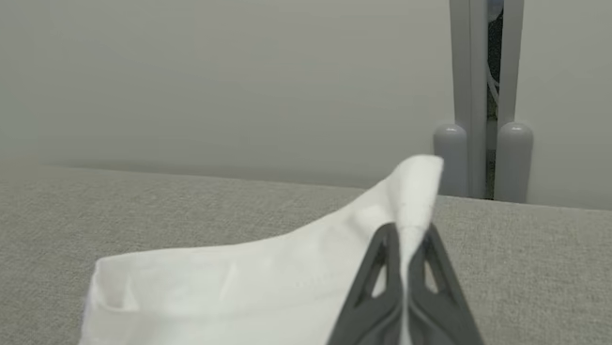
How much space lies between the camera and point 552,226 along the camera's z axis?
0.218m

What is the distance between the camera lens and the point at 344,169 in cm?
61.2

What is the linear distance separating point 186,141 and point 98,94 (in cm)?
13.6

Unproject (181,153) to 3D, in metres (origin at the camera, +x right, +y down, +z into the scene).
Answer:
(-0.176, -0.027, 0.722)

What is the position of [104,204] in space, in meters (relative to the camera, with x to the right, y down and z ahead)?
(-0.131, 0.022, 0.338)

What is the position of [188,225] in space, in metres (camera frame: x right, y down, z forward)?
(-0.068, 0.031, 0.293)

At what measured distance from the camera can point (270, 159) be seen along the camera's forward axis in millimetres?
655

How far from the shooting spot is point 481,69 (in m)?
0.457

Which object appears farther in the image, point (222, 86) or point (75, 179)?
point (222, 86)

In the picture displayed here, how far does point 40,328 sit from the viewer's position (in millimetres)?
245

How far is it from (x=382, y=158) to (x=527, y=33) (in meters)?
0.227

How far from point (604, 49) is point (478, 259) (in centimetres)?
31.7

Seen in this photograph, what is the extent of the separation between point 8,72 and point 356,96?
0.539 metres

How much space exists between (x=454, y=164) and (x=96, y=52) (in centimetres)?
48.0

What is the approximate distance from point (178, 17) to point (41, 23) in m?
0.217

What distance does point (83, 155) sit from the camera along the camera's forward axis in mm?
825

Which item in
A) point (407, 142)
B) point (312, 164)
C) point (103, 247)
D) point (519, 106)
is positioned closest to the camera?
point (103, 247)

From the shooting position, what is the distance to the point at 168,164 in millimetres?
747

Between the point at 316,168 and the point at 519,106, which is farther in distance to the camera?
the point at 316,168

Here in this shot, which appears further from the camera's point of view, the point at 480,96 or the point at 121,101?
the point at 121,101

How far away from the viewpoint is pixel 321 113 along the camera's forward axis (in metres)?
0.571

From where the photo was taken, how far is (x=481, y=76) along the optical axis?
0.462m

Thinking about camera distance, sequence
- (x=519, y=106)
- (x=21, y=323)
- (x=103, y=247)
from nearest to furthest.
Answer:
(x=21, y=323) → (x=103, y=247) → (x=519, y=106)
